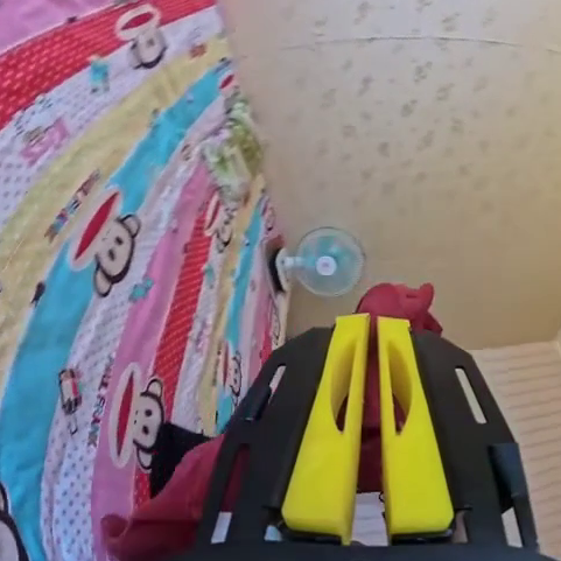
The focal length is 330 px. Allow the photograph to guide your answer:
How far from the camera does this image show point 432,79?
119.2 cm

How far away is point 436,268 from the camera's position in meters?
1.966

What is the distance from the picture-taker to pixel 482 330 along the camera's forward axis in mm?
2394

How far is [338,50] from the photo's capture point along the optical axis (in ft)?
3.884

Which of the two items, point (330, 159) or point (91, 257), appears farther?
point (330, 159)

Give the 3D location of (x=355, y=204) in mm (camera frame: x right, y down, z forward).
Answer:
(385, -413, 1726)

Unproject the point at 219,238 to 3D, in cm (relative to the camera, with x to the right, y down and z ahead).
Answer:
(-21.9, -14.9, 118.8)

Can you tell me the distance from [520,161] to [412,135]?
600mm

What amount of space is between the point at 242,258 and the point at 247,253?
0.066m

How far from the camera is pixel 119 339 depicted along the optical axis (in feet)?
2.116

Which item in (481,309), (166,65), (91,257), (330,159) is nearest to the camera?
(91,257)

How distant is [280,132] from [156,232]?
91.6 cm

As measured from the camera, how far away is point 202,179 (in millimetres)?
1092

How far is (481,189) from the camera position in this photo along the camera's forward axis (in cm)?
150.5

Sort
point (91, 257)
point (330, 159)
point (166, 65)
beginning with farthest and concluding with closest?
point (330, 159) → point (166, 65) → point (91, 257)

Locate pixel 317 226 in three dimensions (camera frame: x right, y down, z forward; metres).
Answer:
(0.202, -0.304, 1.858)

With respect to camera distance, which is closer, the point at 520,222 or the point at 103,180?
the point at 103,180

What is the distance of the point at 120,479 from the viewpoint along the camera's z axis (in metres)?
0.540

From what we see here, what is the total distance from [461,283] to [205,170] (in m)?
1.793

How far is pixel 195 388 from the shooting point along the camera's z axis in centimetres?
88.7

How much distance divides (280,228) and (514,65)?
1.447 meters

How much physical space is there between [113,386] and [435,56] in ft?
5.139

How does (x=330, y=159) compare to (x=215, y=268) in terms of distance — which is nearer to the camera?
(x=215, y=268)
